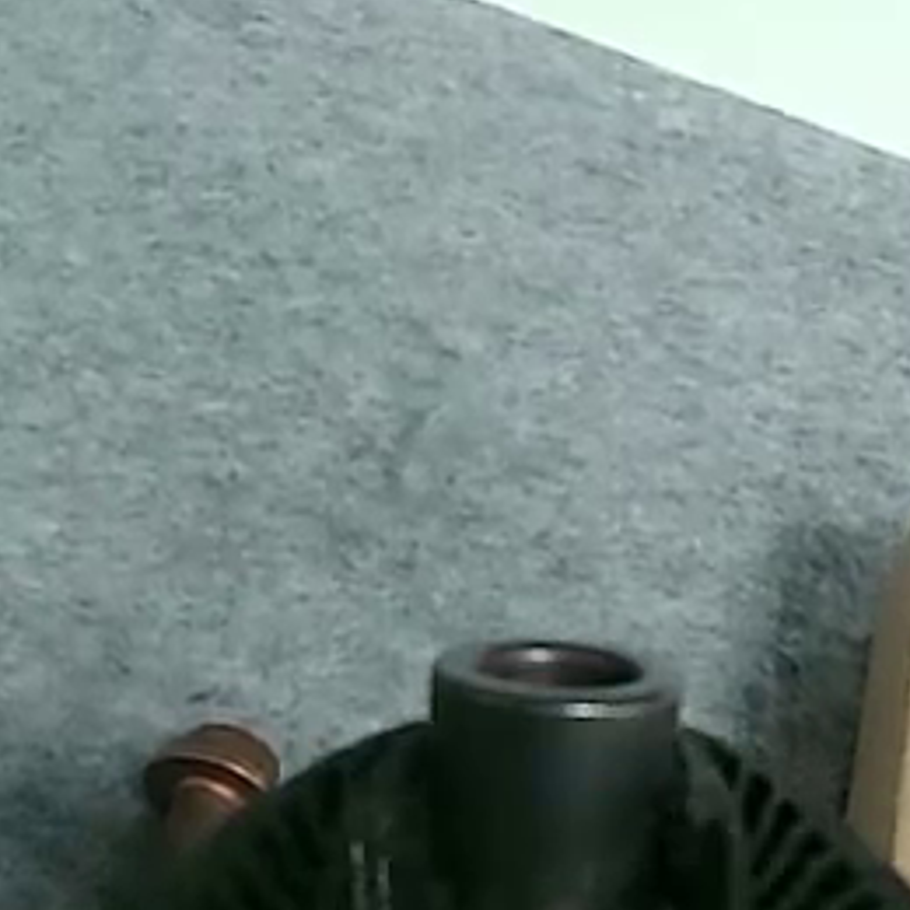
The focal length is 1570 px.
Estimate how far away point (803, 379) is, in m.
0.358
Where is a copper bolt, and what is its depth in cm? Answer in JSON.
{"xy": [211, 768], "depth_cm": 22.6}
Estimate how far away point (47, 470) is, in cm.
27.9
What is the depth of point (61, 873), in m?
0.221
